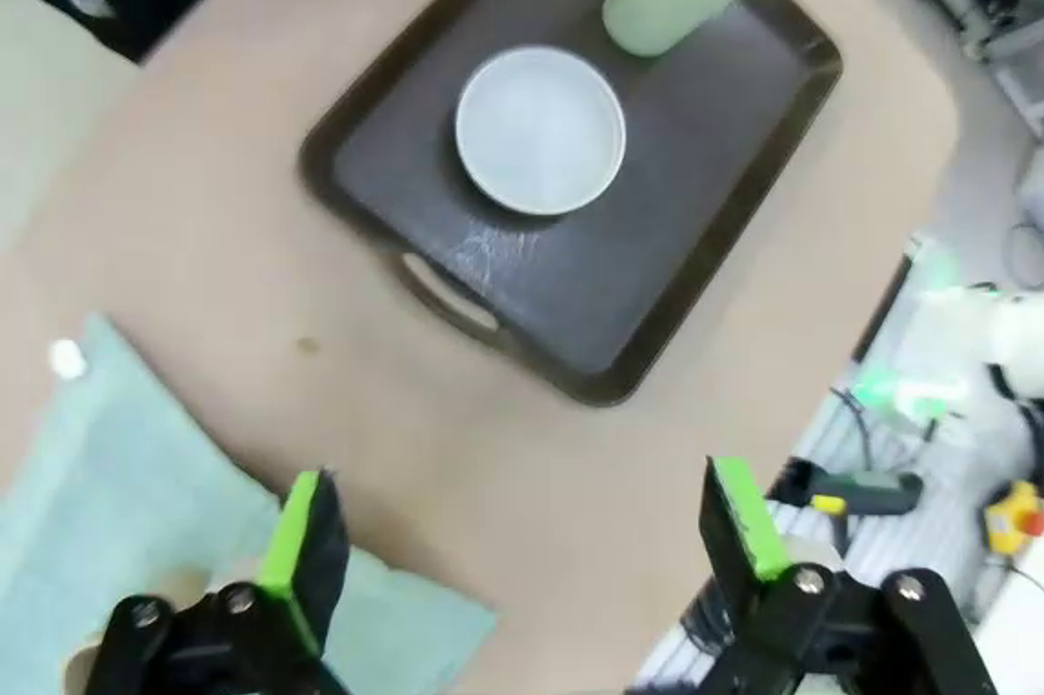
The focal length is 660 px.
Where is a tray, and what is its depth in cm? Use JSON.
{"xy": [708, 191], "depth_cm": 51.3}
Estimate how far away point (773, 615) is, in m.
0.090
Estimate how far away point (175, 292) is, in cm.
40.4
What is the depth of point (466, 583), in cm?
44.5
